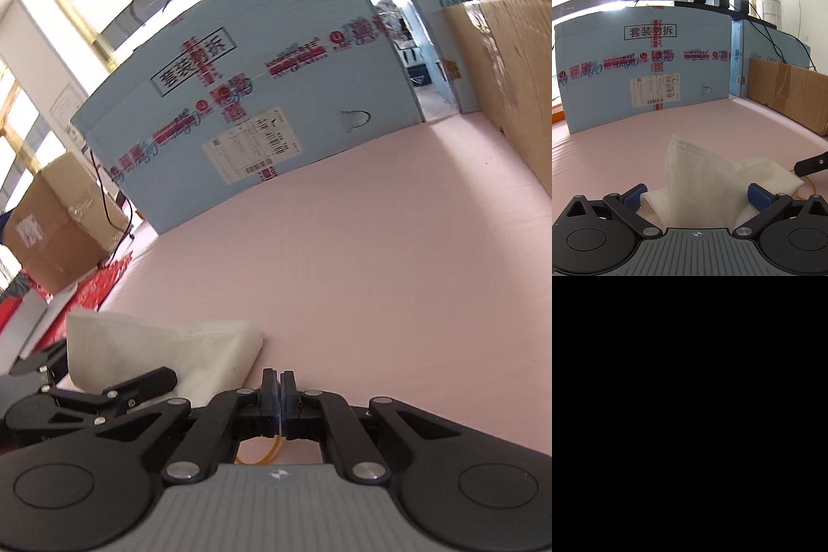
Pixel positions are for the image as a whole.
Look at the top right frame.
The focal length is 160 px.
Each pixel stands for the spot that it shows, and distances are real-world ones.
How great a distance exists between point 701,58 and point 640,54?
0.166 metres

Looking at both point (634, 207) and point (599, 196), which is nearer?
point (634, 207)

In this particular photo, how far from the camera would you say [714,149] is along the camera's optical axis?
9.74 inches

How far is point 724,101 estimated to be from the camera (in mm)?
471

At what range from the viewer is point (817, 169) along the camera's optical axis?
0.139 metres

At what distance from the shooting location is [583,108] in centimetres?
30.7

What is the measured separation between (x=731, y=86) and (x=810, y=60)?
480mm

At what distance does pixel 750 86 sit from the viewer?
489 mm

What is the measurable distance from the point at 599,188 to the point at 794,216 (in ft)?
0.690

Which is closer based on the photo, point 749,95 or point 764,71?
point 764,71

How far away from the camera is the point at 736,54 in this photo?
46.7cm

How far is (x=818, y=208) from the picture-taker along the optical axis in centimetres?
6.4

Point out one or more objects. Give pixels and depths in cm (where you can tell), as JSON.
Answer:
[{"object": "brown cardboard box", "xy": [801, 95], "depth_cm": 30.4}, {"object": "white shopping bag", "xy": [704, 180]}, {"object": "pink table", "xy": [634, 144], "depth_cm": 26.6}]

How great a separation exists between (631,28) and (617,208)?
0.370 m

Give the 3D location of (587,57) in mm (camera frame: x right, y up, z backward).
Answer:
(-229, 181, -266)

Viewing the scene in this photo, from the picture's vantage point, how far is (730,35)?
1.292 feet

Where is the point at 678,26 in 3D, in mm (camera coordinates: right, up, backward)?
(-33, 284, -327)

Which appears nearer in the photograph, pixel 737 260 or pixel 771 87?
pixel 737 260
